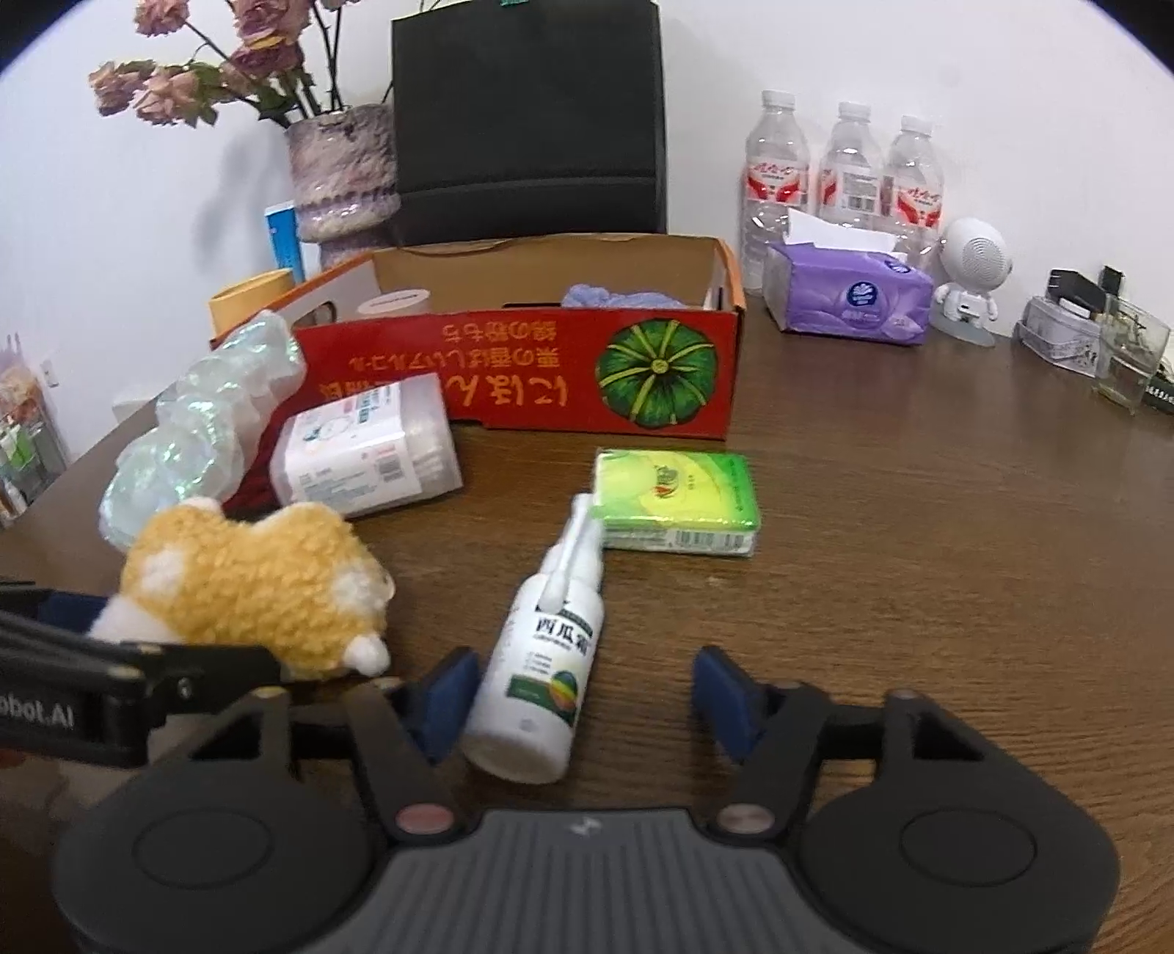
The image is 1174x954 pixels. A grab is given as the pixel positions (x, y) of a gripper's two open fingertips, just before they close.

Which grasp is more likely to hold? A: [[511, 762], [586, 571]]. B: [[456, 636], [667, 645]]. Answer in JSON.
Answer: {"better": "B", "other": "too_narrow"}

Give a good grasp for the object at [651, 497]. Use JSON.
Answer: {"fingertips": [[509, 564], [668, 605]]}

